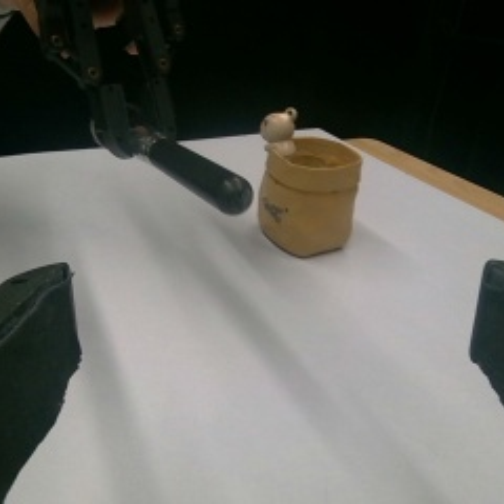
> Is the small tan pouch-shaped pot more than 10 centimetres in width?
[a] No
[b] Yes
a
